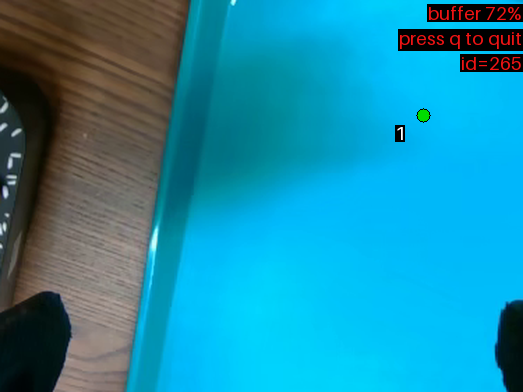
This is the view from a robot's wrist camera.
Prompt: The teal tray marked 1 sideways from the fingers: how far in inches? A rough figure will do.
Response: right: 3 inches

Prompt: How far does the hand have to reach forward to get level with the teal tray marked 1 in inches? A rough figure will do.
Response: ~6 inches

